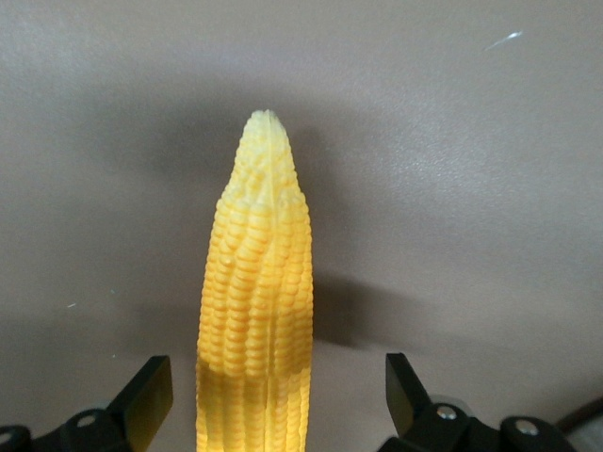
Looking through the camera, the corn at (254, 321) is about 5.2 inches away.
The image puts the surface at (446, 144) at a depth of 6.2 inches.
The real-world distance between the corn at (254, 321) and the surface at (490, 333) is approximately 4.6 inches.
